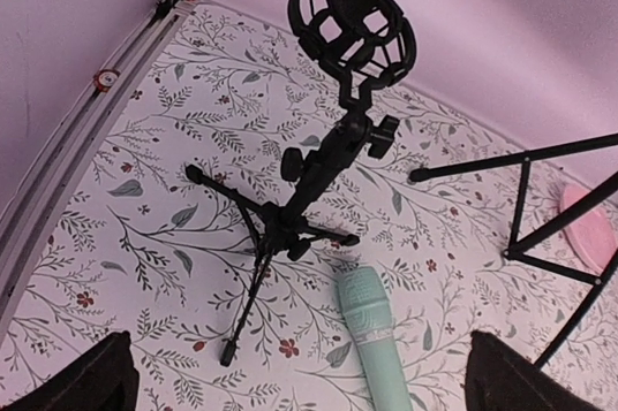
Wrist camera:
Looking at the image, are the gripper's fingertips to the left or to the right of the microphone at pixel (362, 295)?
Answer:
left
quick one: does the microphone at pixel (362, 295) move right or left to get to the small tripod support at pixel (605, 142)?
Answer:
right
Which direction in the image, down or up, should the microphone at pixel (362, 295) be moved toward the small tripod support at pixel (605, 142)?
Answer:
up
